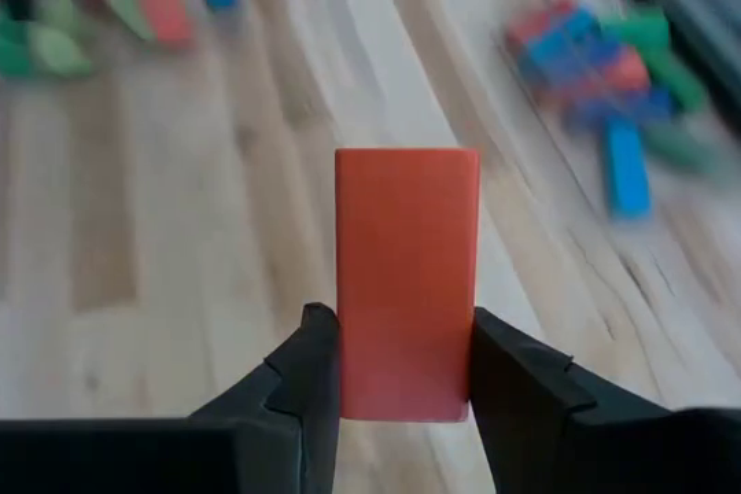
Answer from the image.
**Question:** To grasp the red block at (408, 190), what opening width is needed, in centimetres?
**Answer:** 2.8 cm

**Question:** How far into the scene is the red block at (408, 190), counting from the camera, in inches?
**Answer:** 3.5 in

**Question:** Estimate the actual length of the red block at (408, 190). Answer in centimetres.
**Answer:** 5.7 cm

